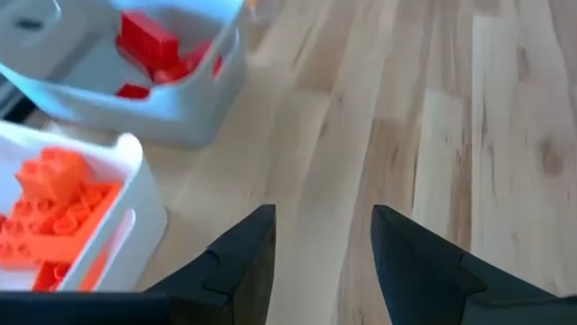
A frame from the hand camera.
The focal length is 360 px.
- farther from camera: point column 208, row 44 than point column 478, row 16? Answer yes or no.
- no
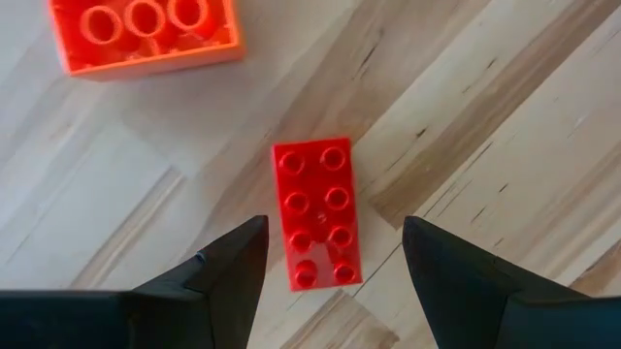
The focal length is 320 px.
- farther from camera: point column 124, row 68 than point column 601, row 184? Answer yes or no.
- no
